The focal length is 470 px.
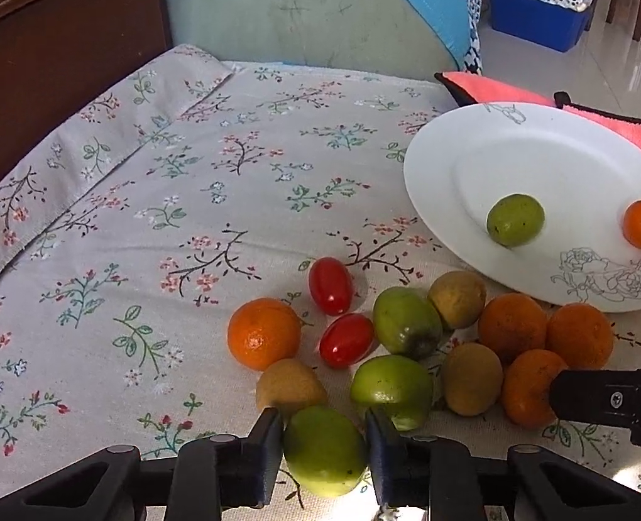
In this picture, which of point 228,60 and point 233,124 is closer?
point 233,124

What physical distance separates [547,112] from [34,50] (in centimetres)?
39.8

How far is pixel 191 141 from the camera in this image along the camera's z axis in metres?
0.353

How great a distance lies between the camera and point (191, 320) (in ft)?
0.731

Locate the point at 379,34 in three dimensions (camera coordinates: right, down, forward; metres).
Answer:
(0.056, -0.224, 0.424)

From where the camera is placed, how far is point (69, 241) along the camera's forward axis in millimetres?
276

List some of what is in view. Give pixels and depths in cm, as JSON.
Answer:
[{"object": "flowered tablecloth", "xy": [108, 198], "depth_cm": 30.4}, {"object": "cushioned seat", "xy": [278, 10], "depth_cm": 43.1}, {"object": "green fruit", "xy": [325, 453], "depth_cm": 13.3}]

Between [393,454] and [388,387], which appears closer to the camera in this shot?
[393,454]

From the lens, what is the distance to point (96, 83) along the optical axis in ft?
1.197

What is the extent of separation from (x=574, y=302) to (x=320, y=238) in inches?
5.41

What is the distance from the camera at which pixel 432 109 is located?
38.2cm

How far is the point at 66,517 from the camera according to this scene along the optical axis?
61 millimetres

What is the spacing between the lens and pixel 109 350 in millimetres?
210

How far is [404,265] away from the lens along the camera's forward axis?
241 mm

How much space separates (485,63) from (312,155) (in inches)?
49.36

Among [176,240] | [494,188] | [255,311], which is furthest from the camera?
[494,188]

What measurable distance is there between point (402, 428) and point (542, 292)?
105 mm

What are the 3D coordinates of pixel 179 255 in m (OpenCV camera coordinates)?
(-0.079, -0.004, 0.254)
